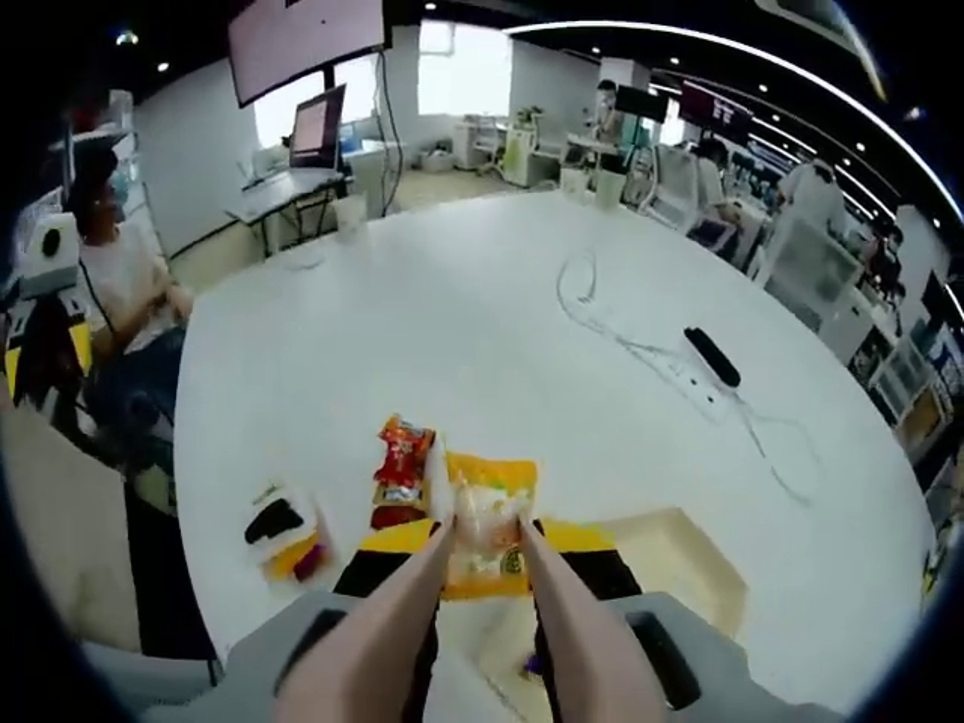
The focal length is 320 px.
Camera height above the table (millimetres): 255
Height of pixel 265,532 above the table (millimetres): 43
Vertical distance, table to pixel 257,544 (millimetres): 40
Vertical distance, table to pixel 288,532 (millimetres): 41
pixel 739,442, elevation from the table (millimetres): 0
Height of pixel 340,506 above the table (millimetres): 0
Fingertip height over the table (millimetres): 124
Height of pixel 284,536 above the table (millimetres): 40
